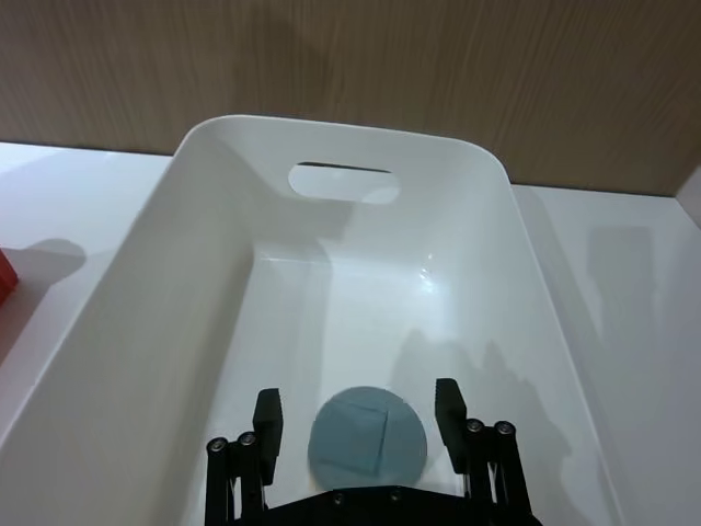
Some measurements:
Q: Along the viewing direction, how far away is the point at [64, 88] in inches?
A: 15.5 inches
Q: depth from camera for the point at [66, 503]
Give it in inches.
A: 6.4 inches
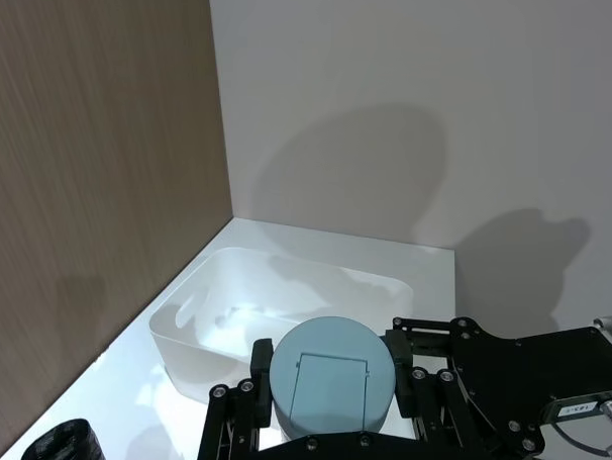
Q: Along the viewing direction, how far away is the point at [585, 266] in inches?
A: 29.1 inches
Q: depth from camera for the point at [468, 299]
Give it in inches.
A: 33.6 inches
